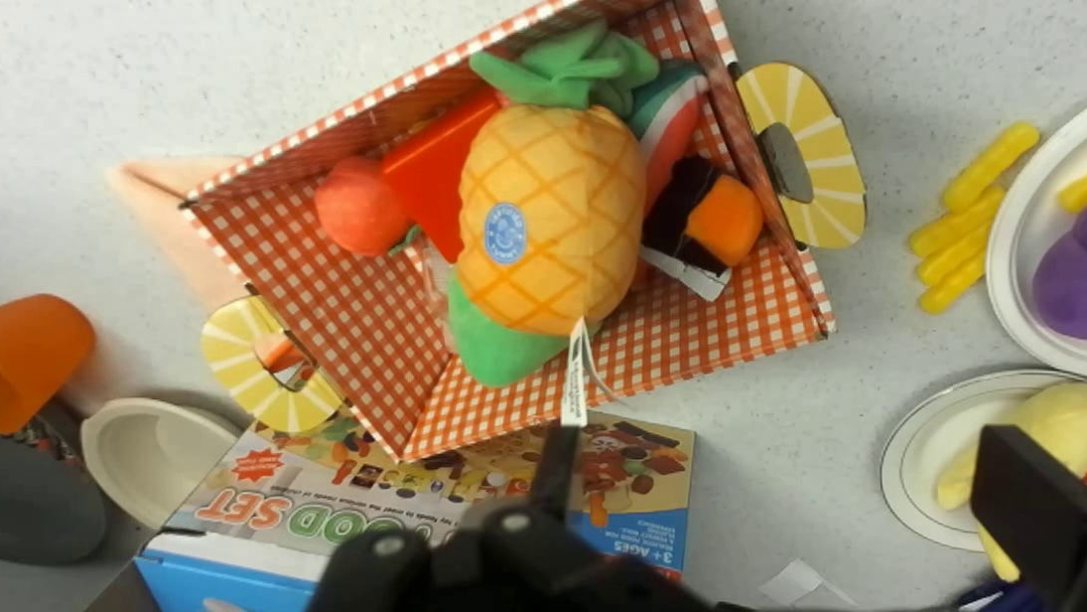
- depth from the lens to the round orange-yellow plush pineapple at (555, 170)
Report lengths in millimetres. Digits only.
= 283
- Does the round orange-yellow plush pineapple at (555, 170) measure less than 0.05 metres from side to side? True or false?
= false
